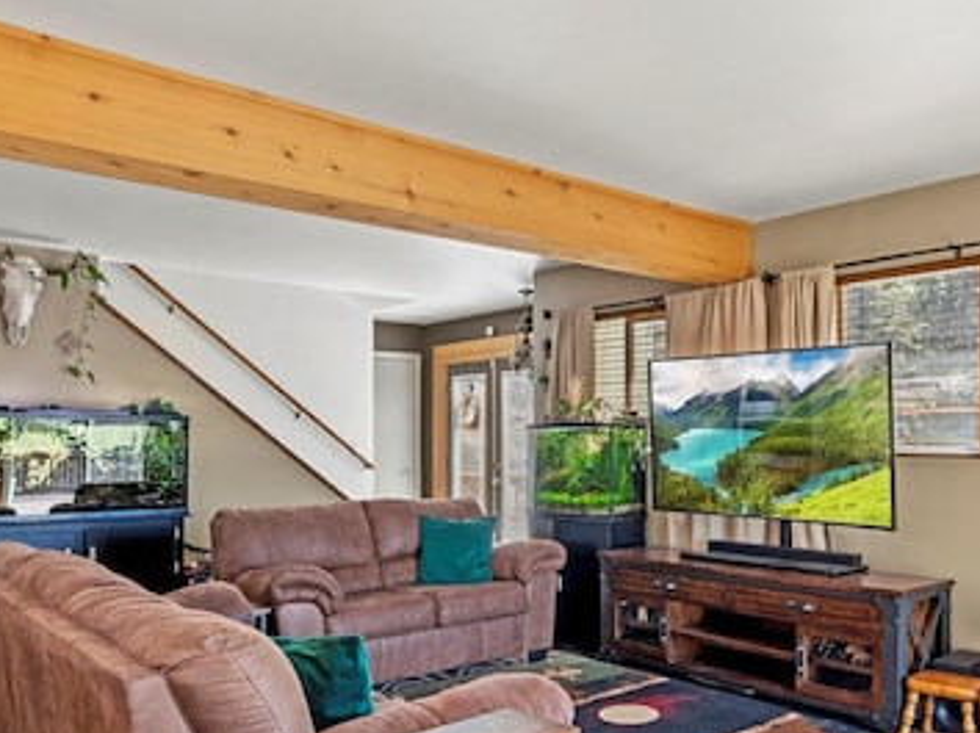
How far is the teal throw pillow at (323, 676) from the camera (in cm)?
222.6
